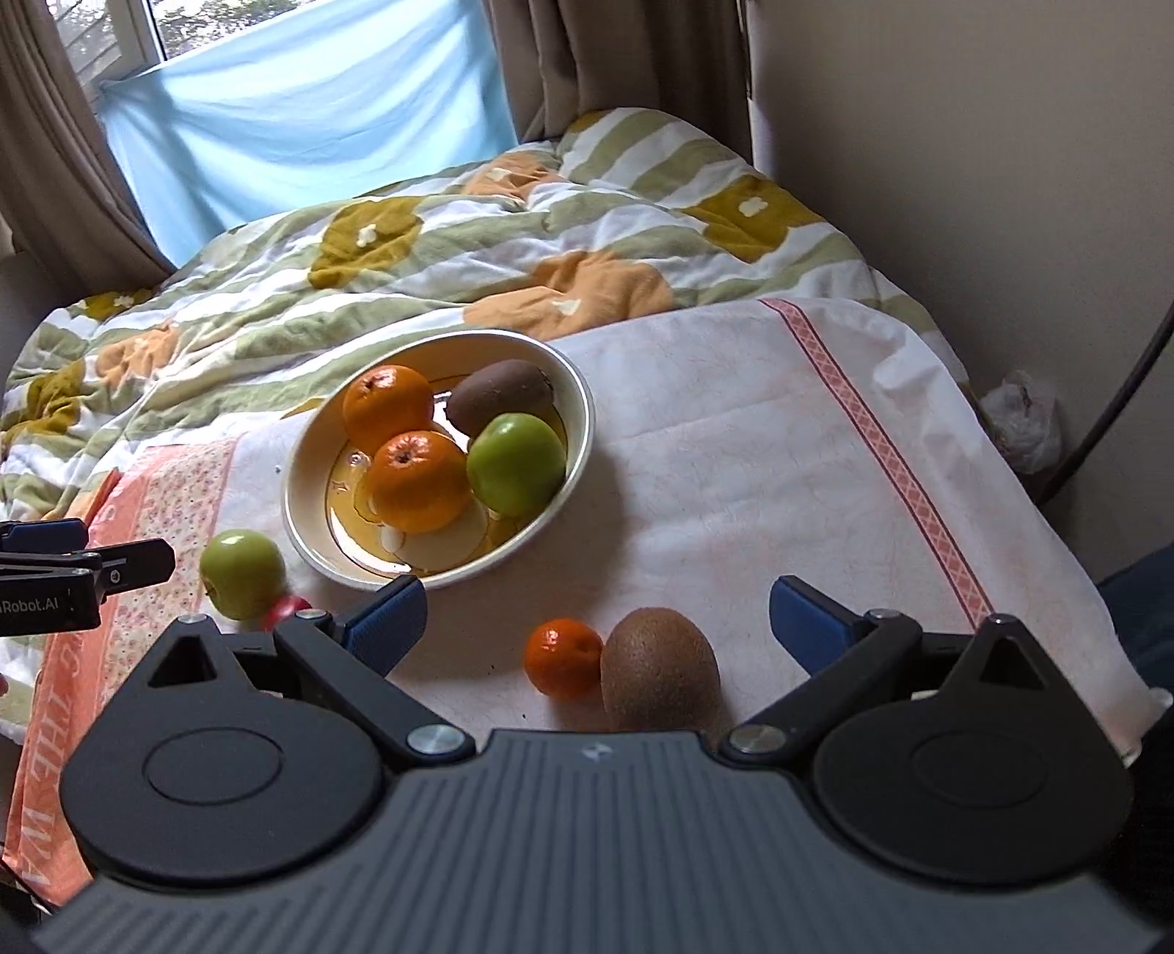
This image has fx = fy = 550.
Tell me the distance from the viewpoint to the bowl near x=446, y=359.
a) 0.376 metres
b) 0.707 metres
a
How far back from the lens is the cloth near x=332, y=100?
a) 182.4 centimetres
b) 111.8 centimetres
b
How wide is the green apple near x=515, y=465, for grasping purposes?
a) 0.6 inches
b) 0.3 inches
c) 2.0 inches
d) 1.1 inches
c
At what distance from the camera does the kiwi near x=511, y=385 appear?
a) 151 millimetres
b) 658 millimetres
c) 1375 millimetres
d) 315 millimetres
d
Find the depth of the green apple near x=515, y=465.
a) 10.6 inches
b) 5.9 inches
a
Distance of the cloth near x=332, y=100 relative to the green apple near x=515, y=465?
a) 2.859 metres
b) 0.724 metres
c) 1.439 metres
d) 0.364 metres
c
